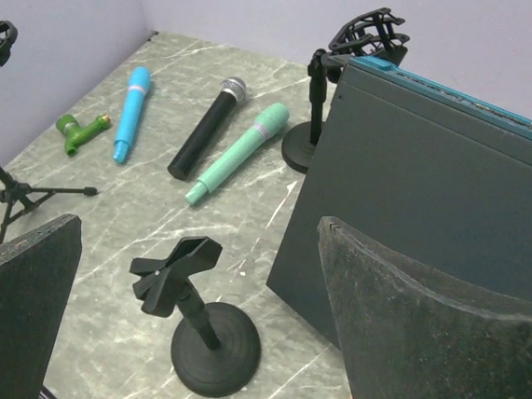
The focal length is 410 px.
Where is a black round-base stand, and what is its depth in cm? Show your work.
Location: (215, 371)
Edges: (177, 376), (255, 327)
Size in pixels = √((255 - 177)² + (376 - 327)²) = 92 px
Real size ≈ 10.8 cm
Distance from the camera = focal length · real size / size in pixels = 410 · 10.8 / 92 = 48.1 cm
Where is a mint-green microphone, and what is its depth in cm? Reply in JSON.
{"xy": [273, 118], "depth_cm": 67.9}
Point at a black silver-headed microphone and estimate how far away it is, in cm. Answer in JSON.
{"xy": [231, 95], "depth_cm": 73.4}
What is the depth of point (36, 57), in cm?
79.8
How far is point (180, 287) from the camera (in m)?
0.34
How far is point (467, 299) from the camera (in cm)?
7.3
